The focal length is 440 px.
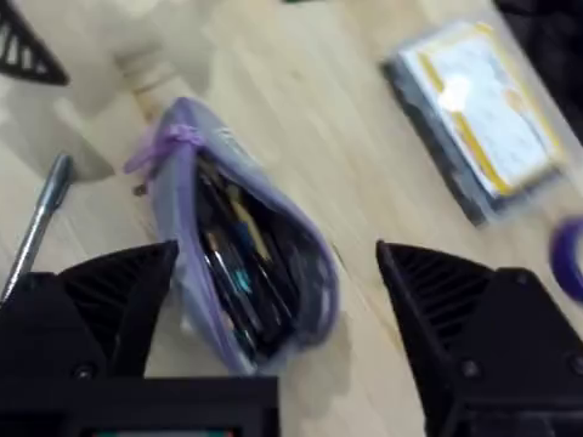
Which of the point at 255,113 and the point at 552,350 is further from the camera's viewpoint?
the point at 255,113

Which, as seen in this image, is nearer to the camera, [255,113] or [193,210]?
[193,210]

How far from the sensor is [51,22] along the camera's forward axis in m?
0.370

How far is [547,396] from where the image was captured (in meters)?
0.104

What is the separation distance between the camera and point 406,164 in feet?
1.454

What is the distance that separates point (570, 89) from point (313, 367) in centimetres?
183.0

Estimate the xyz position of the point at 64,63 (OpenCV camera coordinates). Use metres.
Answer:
(-0.193, -0.132, 0.368)

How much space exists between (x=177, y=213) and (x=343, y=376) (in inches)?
8.29

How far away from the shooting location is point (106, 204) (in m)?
0.359

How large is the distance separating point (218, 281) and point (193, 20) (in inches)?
9.59

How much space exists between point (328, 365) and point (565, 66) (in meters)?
1.868

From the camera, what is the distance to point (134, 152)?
0.371m

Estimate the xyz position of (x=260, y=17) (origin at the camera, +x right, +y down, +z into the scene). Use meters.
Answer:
(-0.030, -0.195, 0.427)

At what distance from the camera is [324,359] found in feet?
1.264

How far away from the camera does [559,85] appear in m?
1.736

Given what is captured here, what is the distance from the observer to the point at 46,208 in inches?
13.30

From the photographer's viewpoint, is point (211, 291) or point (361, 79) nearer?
point (211, 291)

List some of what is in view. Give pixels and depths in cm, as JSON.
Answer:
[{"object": "bag", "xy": [242, 279], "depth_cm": 35.6}]
